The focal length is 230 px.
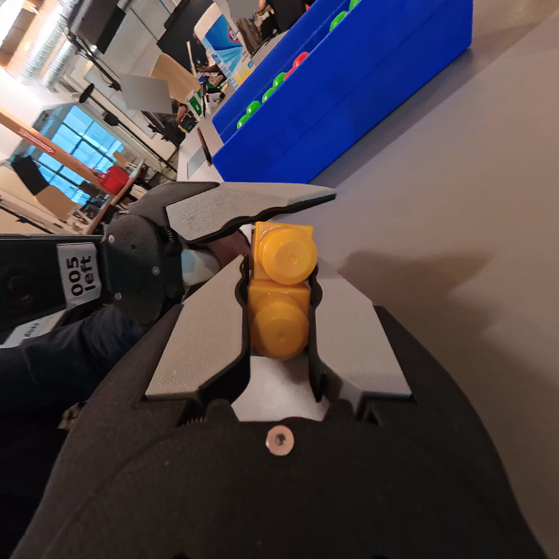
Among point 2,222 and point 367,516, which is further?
point 2,222

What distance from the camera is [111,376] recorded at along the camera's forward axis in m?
0.067

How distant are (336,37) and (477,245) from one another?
0.209 m

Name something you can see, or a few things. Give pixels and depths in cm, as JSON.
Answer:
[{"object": "block", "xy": [281, 317], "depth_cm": 10.0}, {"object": "grey table", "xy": [453, 272], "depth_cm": 14.4}]

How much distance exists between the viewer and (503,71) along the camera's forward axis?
7.73 inches

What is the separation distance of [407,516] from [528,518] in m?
0.097

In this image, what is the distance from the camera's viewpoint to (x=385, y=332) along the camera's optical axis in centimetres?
8.2

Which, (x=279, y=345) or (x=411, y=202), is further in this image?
(x=411, y=202)

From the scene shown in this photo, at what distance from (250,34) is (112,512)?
264.92 inches

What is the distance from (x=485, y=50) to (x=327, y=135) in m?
0.157

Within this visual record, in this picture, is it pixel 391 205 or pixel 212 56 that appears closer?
pixel 391 205

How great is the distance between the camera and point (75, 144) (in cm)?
495.2

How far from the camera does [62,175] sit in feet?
16.234

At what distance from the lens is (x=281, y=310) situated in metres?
0.100

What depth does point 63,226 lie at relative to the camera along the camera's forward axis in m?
3.579

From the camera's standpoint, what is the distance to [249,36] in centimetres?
466.2

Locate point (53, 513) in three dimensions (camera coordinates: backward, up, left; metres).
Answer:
(-0.043, -0.043, 0.042)

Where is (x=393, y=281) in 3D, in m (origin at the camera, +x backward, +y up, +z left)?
(-0.165, -0.001, -0.080)
